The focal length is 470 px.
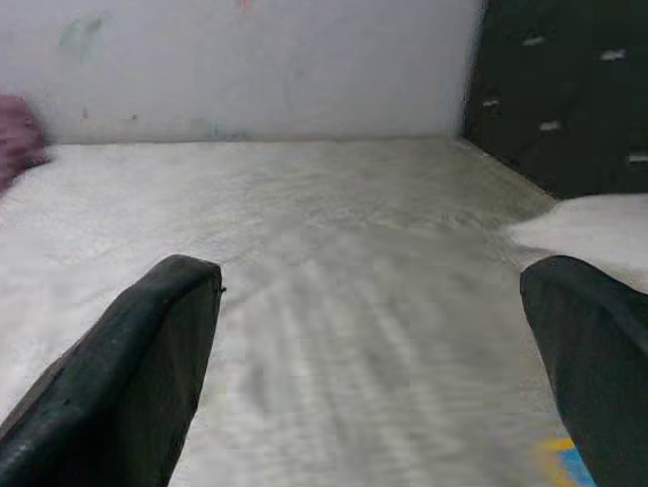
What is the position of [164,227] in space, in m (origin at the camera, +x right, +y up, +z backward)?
(-0.312, 0.031, -0.922)

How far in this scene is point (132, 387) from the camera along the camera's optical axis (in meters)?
0.06

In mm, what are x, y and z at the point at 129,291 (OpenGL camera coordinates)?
(-32, -8, -79)

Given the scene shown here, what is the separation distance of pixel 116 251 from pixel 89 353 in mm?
843

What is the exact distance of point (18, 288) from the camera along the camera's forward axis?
740mm

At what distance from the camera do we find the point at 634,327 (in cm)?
6.9

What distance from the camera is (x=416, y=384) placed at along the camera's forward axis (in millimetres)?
598

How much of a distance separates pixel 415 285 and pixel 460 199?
39.7 cm

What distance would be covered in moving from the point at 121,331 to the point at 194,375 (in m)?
0.03

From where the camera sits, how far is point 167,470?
80 millimetres

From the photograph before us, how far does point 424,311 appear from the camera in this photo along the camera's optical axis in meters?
0.73

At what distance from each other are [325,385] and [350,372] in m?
0.04

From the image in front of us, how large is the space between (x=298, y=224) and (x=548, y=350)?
87.2 cm

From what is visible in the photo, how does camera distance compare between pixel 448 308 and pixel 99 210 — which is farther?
pixel 99 210

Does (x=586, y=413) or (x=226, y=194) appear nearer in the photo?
(x=586, y=413)

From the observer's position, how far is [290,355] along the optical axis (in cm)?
63.2

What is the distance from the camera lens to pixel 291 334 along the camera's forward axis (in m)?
0.67

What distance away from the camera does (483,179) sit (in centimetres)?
122.3

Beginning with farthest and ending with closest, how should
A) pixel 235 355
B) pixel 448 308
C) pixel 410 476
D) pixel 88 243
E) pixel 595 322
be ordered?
1. pixel 88 243
2. pixel 448 308
3. pixel 235 355
4. pixel 410 476
5. pixel 595 322

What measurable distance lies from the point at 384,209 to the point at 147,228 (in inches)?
19.48

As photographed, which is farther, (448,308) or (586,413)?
(448,308)

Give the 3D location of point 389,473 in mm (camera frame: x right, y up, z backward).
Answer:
(69, -242, -489)

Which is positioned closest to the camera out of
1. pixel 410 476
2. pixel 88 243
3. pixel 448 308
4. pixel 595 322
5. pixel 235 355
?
pixel 595 322
